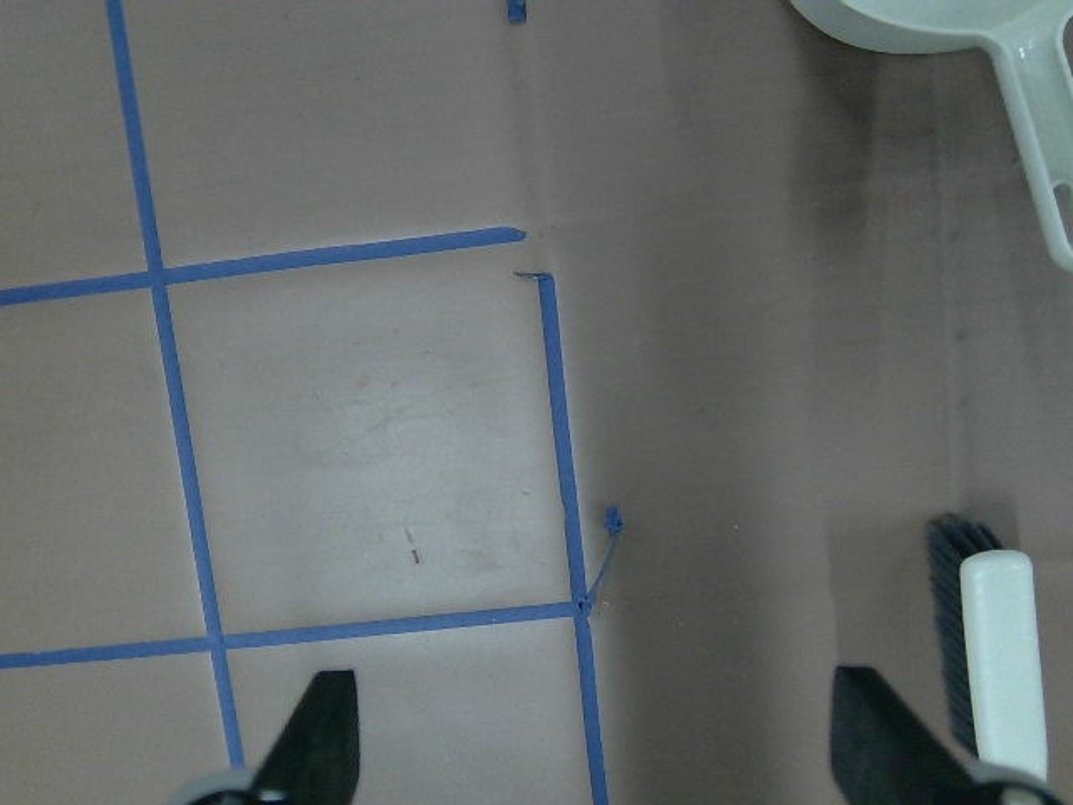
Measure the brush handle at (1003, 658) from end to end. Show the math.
True size ≈ 12.7 cm
Endpoints: (994, 550), (1012, 767)
Size in pixels = √((1012 - 994)² + (767 - 550)²) = 218 px
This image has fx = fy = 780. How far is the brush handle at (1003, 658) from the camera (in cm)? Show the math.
Depth = focal length · true size / size in pixels = 780 · 12.7 / 218 = 45.4 cm
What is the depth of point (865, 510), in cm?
48.5
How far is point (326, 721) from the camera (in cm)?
12.4
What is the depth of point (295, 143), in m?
0.475
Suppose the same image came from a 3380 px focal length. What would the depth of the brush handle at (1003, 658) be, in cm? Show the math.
Depth = focal length · true size / size in pixels = 3380 · 12.7 / 218 = 196.9 cm
